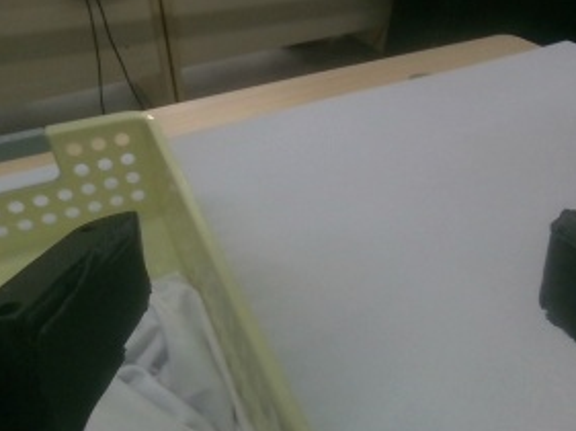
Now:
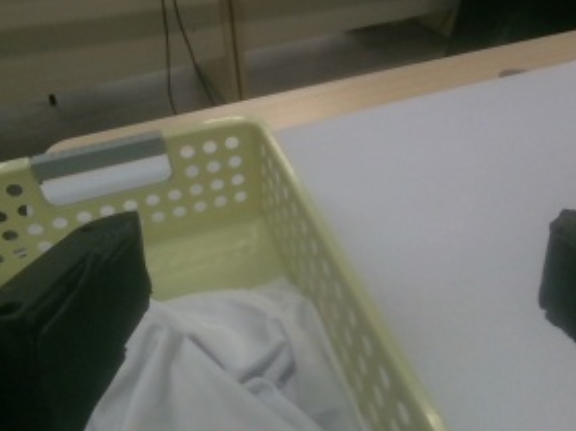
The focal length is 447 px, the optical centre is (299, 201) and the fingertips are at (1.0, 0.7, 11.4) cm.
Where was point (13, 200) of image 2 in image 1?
out of view
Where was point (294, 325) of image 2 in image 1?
[172, 312]
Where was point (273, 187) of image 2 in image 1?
[165, 183]
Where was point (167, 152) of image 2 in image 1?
[52, 150]
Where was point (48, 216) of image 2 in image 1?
out of view
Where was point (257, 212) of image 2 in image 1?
[157, 210]
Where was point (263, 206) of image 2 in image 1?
[161, 203]
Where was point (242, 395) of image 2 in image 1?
[117, 384]
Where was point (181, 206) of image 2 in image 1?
[73, 206]
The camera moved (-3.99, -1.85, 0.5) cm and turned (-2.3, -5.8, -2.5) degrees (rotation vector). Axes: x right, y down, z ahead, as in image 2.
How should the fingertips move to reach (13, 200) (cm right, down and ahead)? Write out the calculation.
Match in image 1: out of view, so can't triangulate
Depth: about 26.9 cm
Right of the camera: about -17.4 cm
Down from the camera: about -0.1 cm
From the fingertips = (right, down, depth) - fingertips = (-17.4, -0.1, 26.9) - (1.0, 0.7, 11.4) = (-18.4, -0.8, 15.5) cm
Between the fingers? no
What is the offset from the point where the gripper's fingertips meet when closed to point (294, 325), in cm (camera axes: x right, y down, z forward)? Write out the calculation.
Match in image 1: (172, 312)
Lens distortion: small
With the camera's turn undone = (172, 312) rotated by (2.3, 5.8, 2.5) degrees = (216, 286)
Shift in x = 216 - 294 = -78 px
Pixels from centre = 216 - 299 = -83 px
Depth = (focal length * move right - pixels from centre * move ahead) / shift = (447 * (-3.99) - (-83) * 0.5) / (-78) = (-1783.53 - (-41.5)) / (-78) = -1742.03 / (-78) = 22.3 cm
Right of the camera = (x - centre x) * depth / focal length = (294 - 299) * 22.3 / 447 = -0.2 cm
Down from the camera = (y - centre y) * depth / focal length = (325 - 201) * 22.3 / 447 = 6.2 cm
From the fingertips = (right, down, depth) - fingertips = (-0.2, 6.2, 22.3) - (1.0, 0.7, 11.4) = (-1.2, 5.5, 10.9) cm
Between the fingers? no
